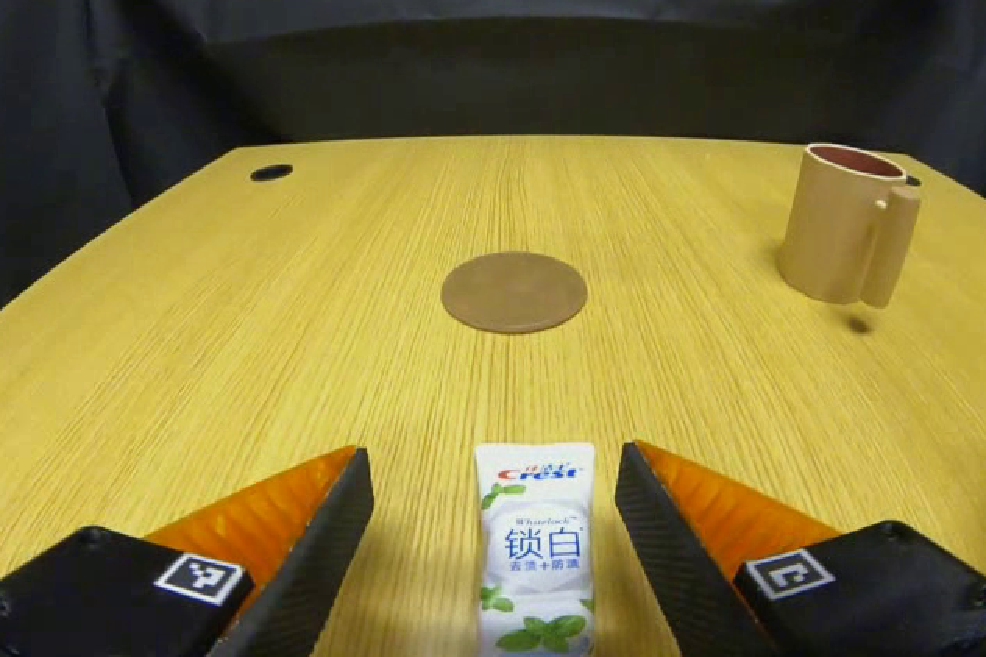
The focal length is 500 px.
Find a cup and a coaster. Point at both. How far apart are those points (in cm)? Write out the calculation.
Cup: pixel (855, 203), depth ≈ 22.1 cm
Coaster: pixel (515, 294), depth ≈ 28.0 cm
Difference across the image ≈ 19.3 cm
Depth difference = 28.0 - 22.1 = 5.9 cm
Distance = √(difference across the image² + depth difference²) = √(19.3² + 5.9²) = 20.2 cm
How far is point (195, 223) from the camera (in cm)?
38.5
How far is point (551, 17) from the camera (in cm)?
53.8
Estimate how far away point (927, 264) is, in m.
0.29
